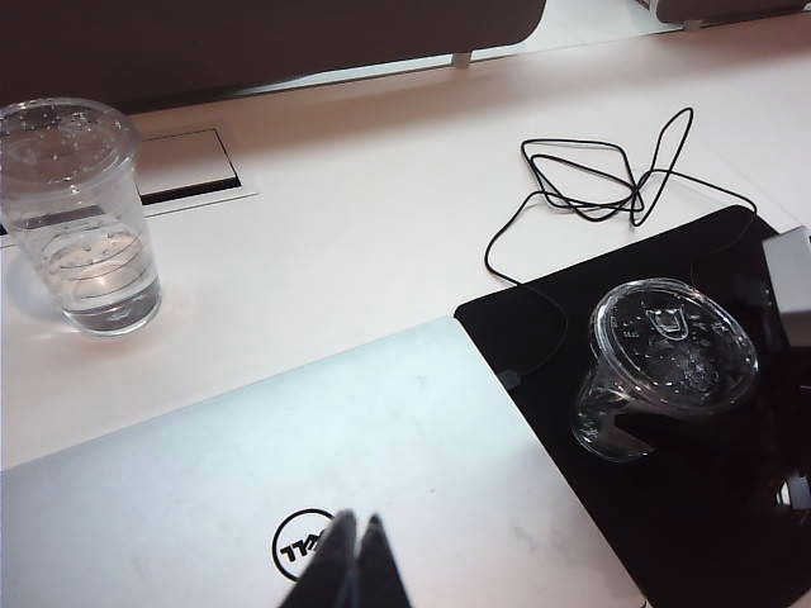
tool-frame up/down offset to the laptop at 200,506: down 187 mm
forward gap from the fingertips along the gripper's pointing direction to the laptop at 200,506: 173 mm
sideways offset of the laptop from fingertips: left 118 mm
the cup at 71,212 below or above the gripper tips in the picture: above
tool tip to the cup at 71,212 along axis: 246 mm
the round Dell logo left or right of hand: left
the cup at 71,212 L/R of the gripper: left
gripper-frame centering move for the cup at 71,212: left 188 mm / down 33 mm
